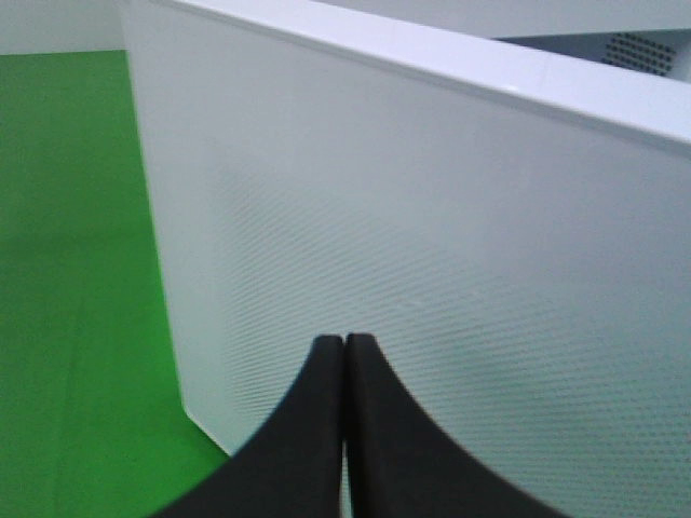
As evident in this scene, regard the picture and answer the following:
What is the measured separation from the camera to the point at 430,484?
2.56 inches

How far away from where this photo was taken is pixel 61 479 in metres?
0.296

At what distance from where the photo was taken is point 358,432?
85mm

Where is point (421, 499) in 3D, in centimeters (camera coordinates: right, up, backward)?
(0.9, -3.0, -6.1)

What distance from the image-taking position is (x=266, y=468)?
69 millimetres

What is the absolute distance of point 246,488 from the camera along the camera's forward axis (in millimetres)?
64

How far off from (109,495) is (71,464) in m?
0.033

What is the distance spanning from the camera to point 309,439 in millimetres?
77

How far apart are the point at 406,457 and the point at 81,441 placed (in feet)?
0.999

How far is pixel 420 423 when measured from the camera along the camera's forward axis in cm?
8.2

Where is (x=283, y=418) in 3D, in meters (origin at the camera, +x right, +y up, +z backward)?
(-0.009, -0.028, -0.083)

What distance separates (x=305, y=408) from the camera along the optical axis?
0.086 metres

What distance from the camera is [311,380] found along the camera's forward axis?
0.310 ft

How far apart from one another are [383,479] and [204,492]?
2.2cm

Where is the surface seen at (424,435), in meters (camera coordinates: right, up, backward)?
(0.012, -0.029, -0.078)

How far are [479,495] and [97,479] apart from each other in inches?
11.67

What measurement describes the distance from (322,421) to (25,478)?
0.294m
